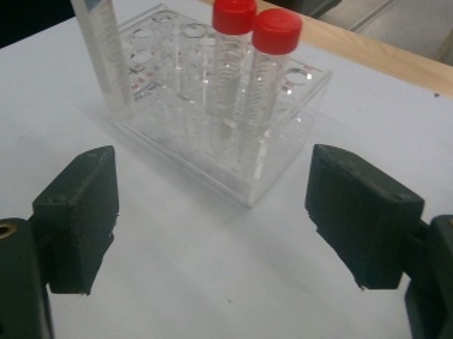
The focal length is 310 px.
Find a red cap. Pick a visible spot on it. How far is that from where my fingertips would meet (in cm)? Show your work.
Where the fingertips would meet: at (215, 187), depth ≈ 11.2 cm
Red cap: at (278, 24), depth ≈ 13.1 cm
Ahead = object depth - fingertip depth = 13.1 - 11.2 = 1.9 cm
Right of the fingertips ≈ 2.9 cm
Down from the fingertips ≈ -6.8 cm
Total distance = √(ahead² + right² + down²) = √(1.9² + 2.9² + (-6.8)²) = 7.6 cm
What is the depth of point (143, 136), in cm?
26.7
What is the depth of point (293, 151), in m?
0.244
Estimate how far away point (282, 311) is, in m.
0.179
